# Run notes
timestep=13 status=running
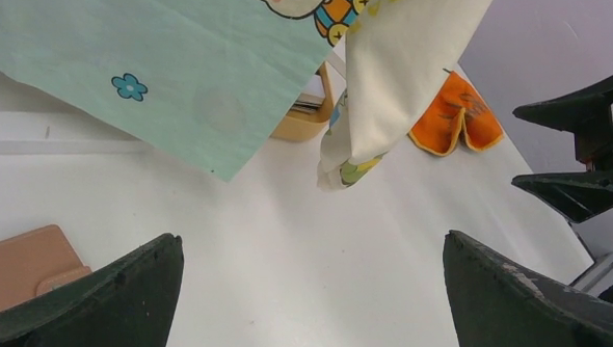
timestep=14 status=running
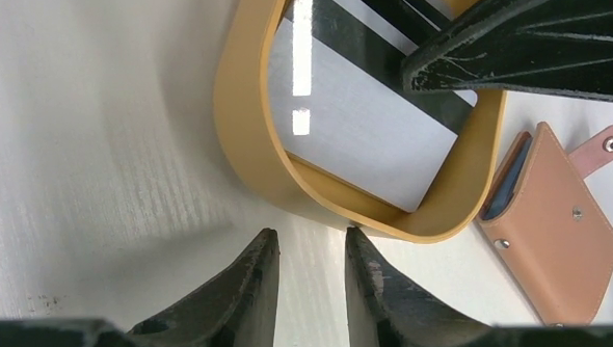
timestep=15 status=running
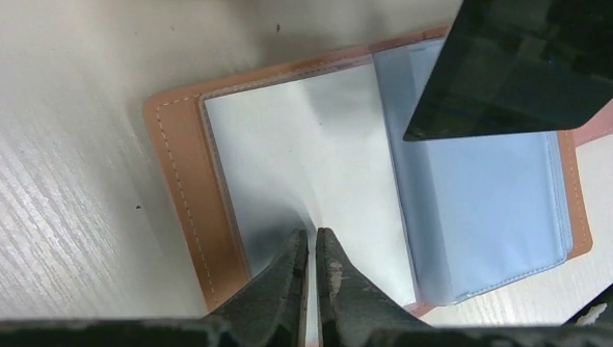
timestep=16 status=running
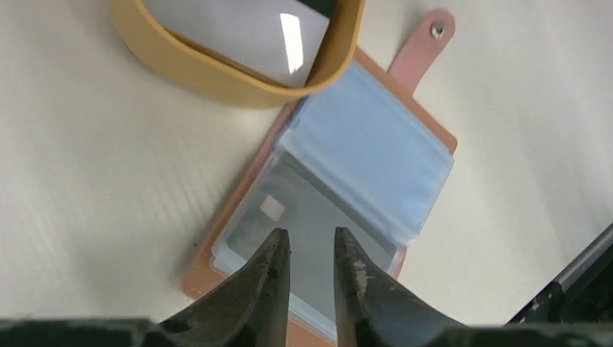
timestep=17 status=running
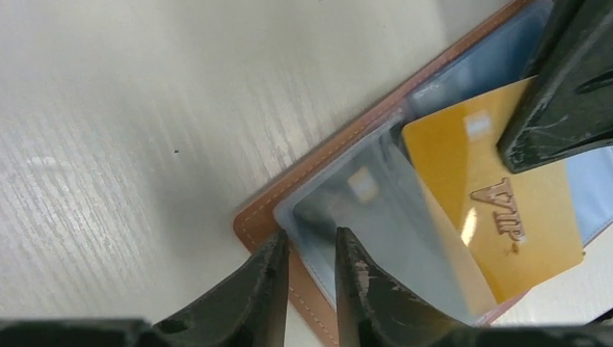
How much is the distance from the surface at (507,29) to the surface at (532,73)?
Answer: 2.8 cm
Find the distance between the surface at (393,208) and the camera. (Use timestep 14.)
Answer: 16.8 cm
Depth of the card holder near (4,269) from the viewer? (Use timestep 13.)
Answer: 30.7 cm
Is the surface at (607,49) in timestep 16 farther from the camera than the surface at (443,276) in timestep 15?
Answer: yes
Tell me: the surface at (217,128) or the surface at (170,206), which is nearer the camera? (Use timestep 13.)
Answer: the surface at (217,128)
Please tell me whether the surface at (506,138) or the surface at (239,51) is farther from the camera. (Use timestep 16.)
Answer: the surface at (506,138)
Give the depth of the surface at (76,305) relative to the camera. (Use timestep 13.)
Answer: 8.5 cm
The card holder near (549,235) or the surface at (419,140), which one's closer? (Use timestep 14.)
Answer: the surface at (419,140)
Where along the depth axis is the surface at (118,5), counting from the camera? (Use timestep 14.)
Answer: 14.1 cm
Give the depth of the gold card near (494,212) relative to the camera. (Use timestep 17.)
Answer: 16.9 cm
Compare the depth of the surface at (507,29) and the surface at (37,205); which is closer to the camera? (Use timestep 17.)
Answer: the surface at (37,205)
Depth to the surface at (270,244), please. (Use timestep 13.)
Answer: 44.0 cm
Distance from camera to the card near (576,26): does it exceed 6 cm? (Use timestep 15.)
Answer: yes
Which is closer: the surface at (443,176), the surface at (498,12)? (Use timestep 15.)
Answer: the surface at (498,12)
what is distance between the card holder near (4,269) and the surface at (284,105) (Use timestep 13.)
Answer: 22.1 cm
